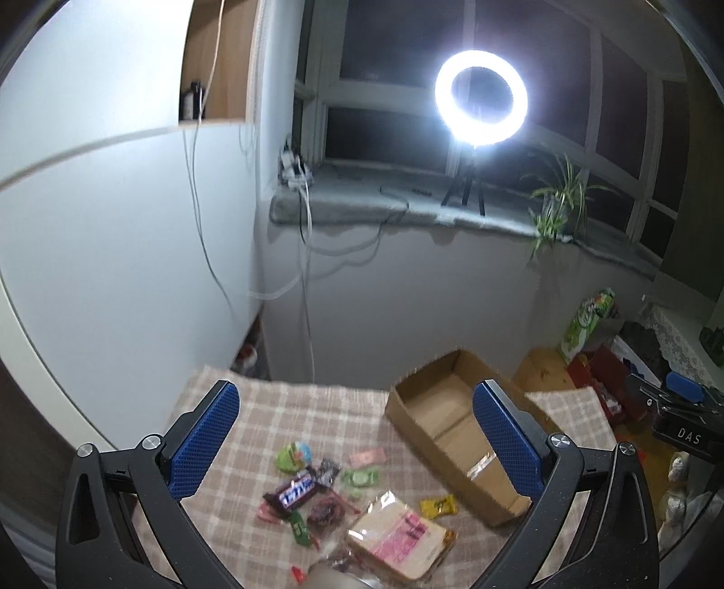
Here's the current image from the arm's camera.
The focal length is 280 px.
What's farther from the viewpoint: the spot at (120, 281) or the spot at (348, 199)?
In terms of distance to the camera, between the spot at (120, 281) and the spot at (348, 199) the larger belongs to the spot at (348, 199).
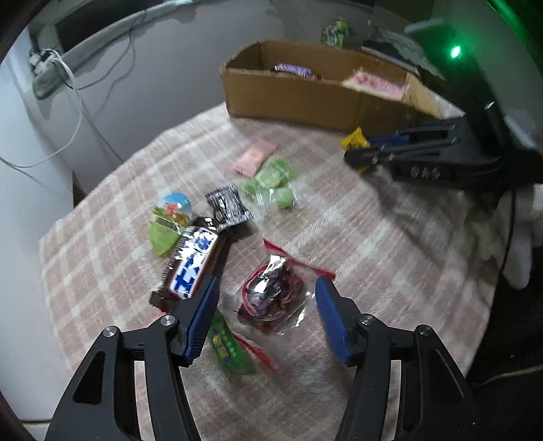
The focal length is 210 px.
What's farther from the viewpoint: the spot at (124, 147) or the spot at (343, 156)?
In terms of distance to the camera, between the spot at (124, 147) and the spot at (343, 156) the larger belongs to the spot at (124, 147).
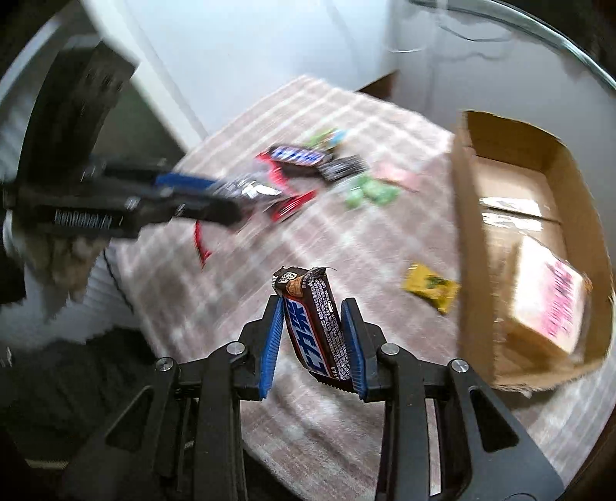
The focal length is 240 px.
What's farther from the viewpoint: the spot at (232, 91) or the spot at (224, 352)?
In terms of distance to the camera, between the spot at (232, 91) and the spot at (224, 352) the larger belongs to the spot at (232, 91).
